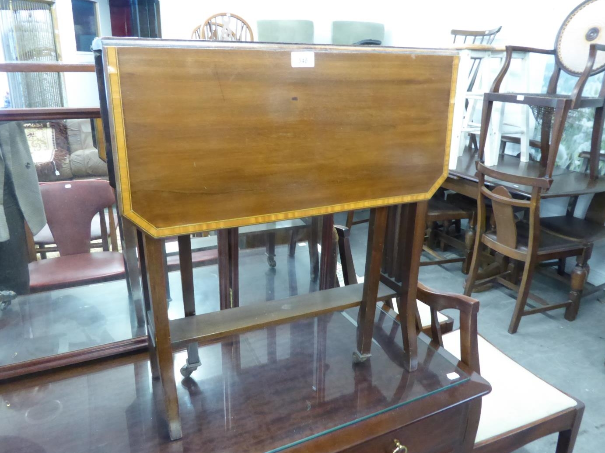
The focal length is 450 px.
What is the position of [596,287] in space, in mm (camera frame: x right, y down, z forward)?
(1576, 325, 2451)

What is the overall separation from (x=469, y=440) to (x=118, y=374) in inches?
34.9

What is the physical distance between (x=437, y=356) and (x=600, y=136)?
1920mm

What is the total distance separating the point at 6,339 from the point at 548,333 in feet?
7.37

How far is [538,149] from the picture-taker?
2939 mm

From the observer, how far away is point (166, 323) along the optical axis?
2.91 ft

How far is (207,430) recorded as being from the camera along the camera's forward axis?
3.08ft

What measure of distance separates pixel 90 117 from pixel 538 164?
8.46 ft

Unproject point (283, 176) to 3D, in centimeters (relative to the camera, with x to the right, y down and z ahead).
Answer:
(-3, -9, 83)

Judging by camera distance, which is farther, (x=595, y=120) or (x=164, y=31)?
(x=164, y=31)

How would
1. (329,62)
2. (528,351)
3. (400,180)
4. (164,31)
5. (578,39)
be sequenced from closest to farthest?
1. (329,62)
2. (400,180)
3. (528,351)
4. (578,39)
5. (164,31)

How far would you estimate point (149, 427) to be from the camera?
94cm

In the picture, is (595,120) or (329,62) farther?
(595,120)

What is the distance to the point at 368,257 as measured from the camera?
110 centimetres

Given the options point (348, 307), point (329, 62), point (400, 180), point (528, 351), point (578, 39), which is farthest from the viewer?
point (578, 39)

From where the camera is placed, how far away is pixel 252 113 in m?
0.77

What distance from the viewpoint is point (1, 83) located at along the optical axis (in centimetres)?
135

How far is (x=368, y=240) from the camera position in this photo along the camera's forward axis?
43.5 inches

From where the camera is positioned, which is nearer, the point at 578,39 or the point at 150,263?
the point at 150,263

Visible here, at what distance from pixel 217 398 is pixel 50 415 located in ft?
1.15

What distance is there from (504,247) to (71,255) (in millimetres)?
1965

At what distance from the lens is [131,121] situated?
68 cm

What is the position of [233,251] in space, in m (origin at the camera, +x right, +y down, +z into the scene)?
(-0.21, 0.08, 1.40)
